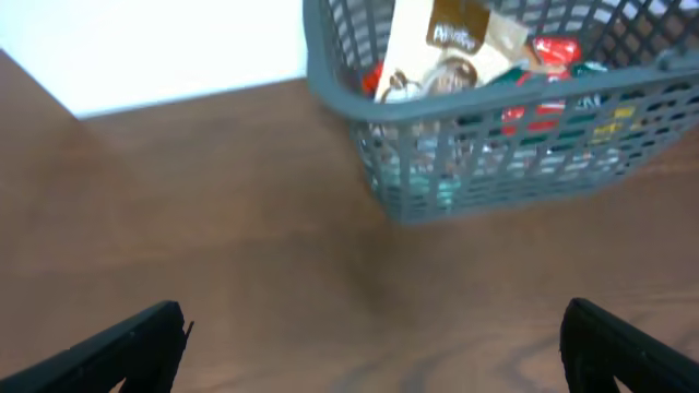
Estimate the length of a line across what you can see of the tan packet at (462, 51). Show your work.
True size ≈ 14.6 cm
Endpoints: (387, 51), (520, 51)
Apparent size = 520 − 387 = 133 px
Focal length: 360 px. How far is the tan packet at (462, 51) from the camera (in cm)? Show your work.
Depth = focal length × true size / apparent size = 360 × 14.6 / 133 = 39.5 cm
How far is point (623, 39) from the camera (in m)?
0.459
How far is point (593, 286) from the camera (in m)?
0.439
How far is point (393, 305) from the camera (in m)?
0.456
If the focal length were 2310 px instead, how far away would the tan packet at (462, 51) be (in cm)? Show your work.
Depth = focal length × true size / apparent size = 2310 × 14.6 / 133 = 253.6 cm
